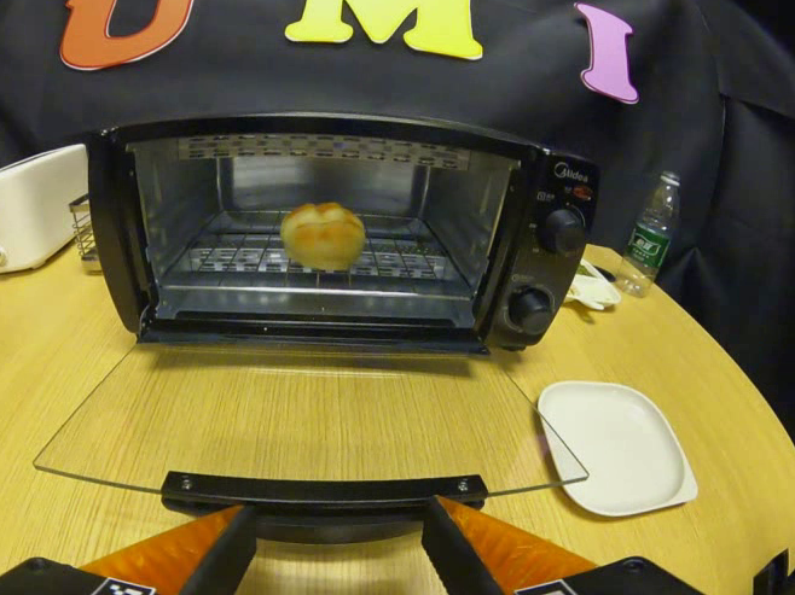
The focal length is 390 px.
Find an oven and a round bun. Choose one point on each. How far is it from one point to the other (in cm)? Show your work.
Oven: at (468, 203), depth: about 27.5 cm
Round bun: at (323, 227), depth: about 27.0 cm
Difference across the image: about 11.6 cm
Depth difference = 27.5 - 27.0 = 0.5 cm
Straight-line distance = sqrt(difference across the image^2 + depth difference^2) = sqrt(11.6^2 + 0.5^2) = 11.6 cm
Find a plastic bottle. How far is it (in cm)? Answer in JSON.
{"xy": [661, 211], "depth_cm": 34.1}
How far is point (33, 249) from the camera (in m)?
0.343
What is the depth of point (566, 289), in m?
0.246
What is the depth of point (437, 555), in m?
0.117
